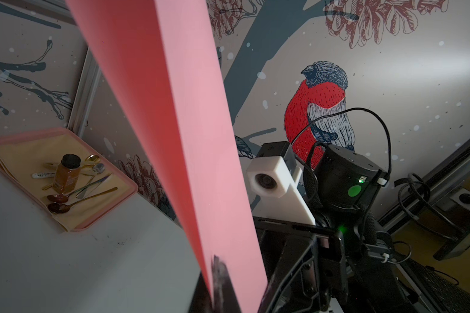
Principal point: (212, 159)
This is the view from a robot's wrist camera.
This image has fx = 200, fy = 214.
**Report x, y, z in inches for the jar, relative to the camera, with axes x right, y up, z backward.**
[-15.0, -1.3, -21.1]

